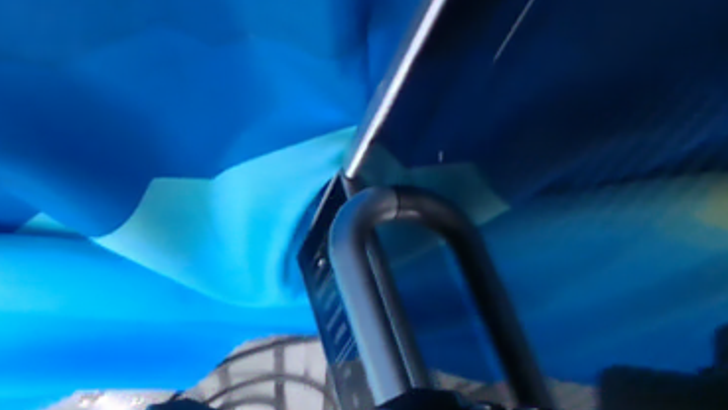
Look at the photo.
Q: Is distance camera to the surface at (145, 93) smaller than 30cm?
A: No
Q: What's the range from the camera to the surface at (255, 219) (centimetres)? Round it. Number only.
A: 41
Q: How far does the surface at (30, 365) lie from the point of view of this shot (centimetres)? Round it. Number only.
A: 48
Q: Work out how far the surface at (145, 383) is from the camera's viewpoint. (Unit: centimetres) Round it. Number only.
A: 53
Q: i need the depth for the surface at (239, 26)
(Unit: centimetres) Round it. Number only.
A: 34
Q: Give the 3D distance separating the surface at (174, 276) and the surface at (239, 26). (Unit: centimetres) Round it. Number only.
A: 14
